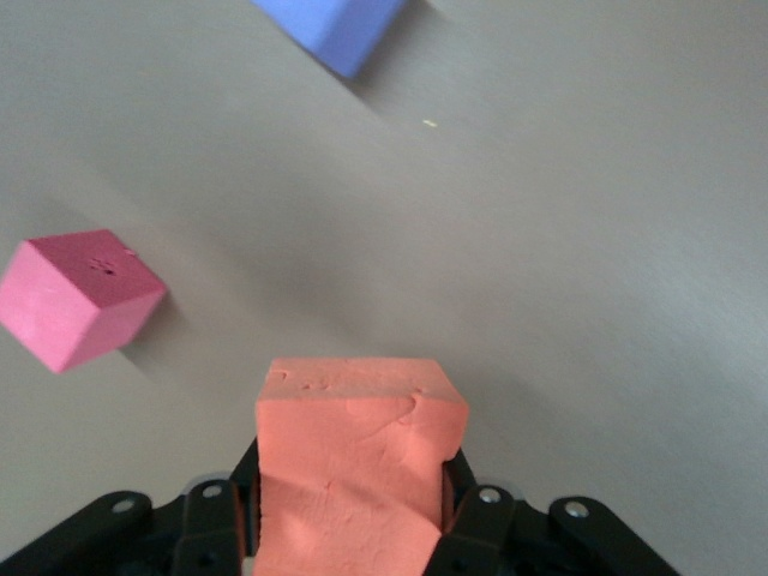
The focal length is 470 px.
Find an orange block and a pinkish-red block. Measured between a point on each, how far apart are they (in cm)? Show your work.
Orange block: pixel (358, 462), depth ≈ 13.1 cm
Pinkish-red block: pixel (79, 299), depth ≈ 26.6 cm
Difference across the image ≈ 17.5 cm
Depth difference = 26.6 − 13.1 = 13.5 cm
Distance = √(difference across the image² + depth difference²) = √(17.5² + 13.5²) = 22.1 cm
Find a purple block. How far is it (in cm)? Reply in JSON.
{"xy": [330, 27], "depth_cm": 20.4}
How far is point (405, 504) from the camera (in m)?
0.132
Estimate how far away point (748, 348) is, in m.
0.247
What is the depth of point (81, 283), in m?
0.270
